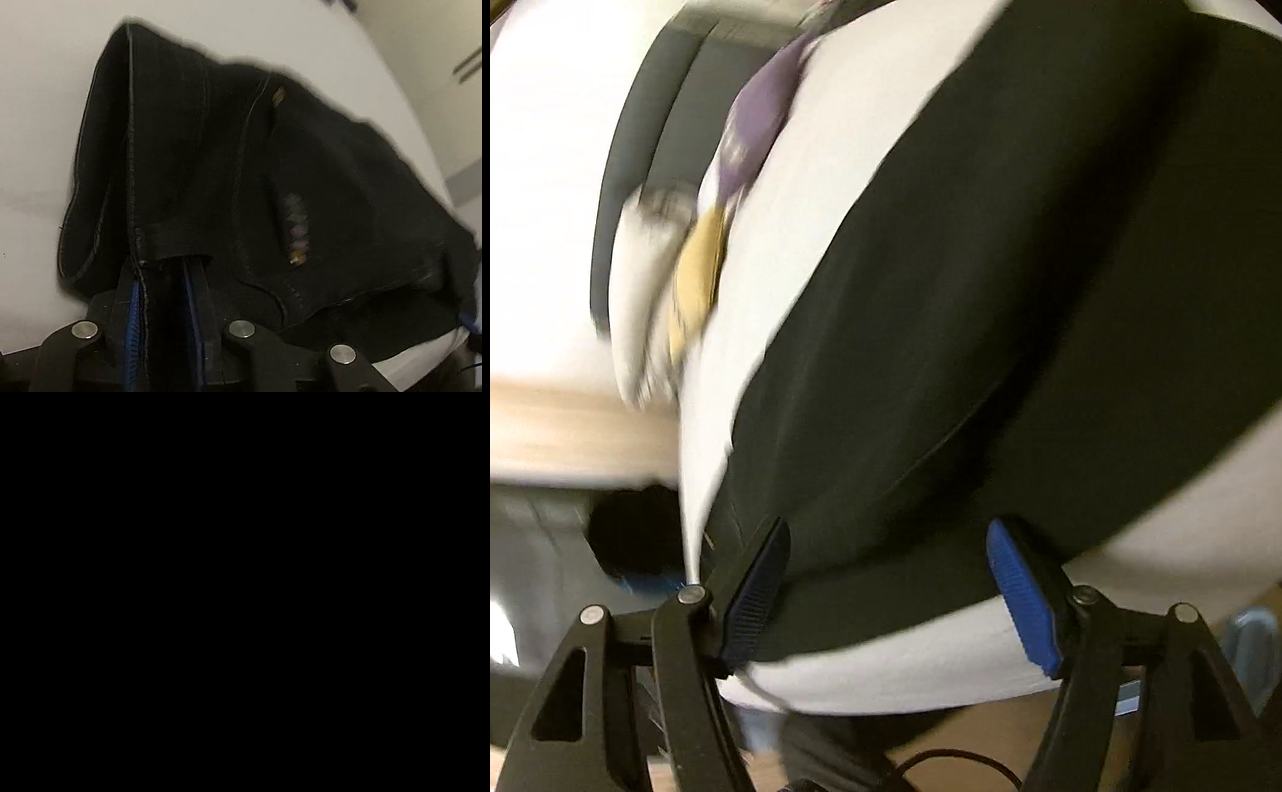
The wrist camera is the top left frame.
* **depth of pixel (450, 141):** 57 inches
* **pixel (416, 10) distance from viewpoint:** 62 inches
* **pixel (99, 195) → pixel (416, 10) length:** 84 inches
